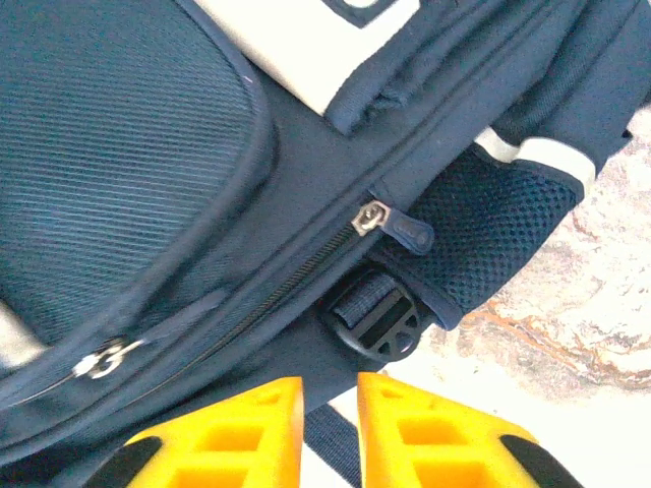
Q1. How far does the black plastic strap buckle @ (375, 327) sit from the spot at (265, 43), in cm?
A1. 11 centimetres.

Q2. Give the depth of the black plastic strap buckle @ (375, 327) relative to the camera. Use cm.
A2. 16 centimetres.

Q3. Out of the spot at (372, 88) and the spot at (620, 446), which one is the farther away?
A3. The spot at (620, 446).

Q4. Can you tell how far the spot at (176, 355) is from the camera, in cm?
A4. 13 centimetres.

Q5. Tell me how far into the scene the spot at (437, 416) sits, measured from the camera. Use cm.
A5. 7 centimetres.

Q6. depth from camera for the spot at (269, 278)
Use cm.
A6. 14 centimetres.

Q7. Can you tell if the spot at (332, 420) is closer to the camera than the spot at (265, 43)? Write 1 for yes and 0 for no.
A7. 0

